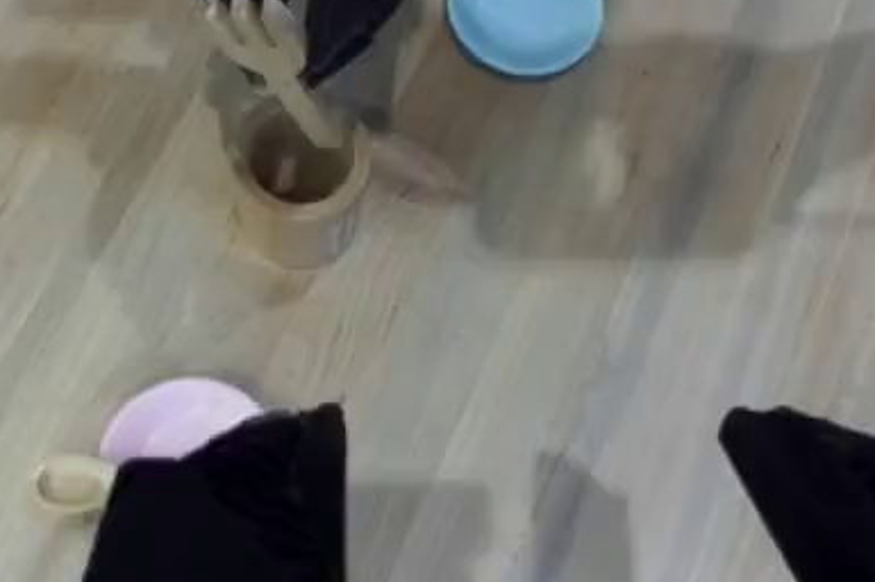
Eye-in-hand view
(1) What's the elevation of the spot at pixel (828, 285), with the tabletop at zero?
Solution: 0.0 cm
